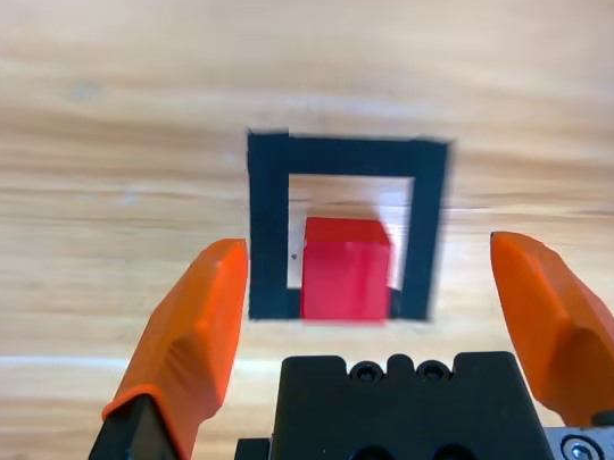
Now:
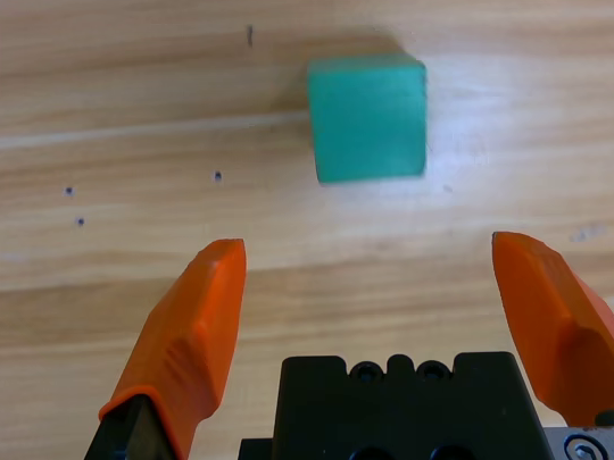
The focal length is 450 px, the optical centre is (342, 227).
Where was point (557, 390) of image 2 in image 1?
on the gripper
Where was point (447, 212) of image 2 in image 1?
out of view
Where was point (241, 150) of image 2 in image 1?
out of view
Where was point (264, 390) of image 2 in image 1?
out of view
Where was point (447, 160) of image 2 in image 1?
out of view
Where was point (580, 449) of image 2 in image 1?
on the gripper
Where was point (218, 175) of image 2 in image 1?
out of view
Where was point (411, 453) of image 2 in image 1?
on the gripper
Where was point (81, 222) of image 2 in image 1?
out of view
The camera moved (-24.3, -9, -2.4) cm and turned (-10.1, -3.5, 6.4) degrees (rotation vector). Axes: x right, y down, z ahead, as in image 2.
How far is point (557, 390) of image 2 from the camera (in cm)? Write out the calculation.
Same point in image 1: it moves with the camera, so can't triangulate
Estimated depth: about 10.2 cm
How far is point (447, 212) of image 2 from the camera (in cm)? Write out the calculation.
Same point in image 1: out of view, so can't triangulate
Estimated depth: about 21.9 cm
